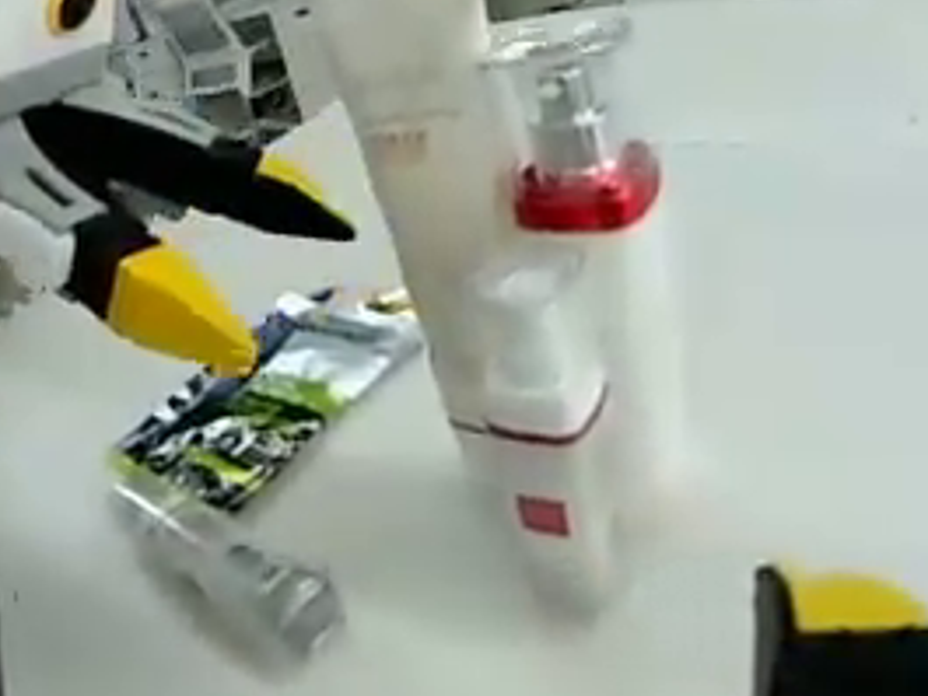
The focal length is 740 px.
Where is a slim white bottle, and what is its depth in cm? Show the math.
Position in the image: (544, 389)
Opposite edges: (486, 433), (602, 425)
Size in pixels = sqrt((602 - 486)^2 + (433 - 425)^2) = 116 px
True size: about 2.9 cm
Distance from the camera = focal length * true size / size in pixels = 740 * 2.9 / 116 = 18.5 cm
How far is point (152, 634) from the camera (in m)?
0.25
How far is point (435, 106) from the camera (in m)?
0.20
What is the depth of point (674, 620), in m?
0.19
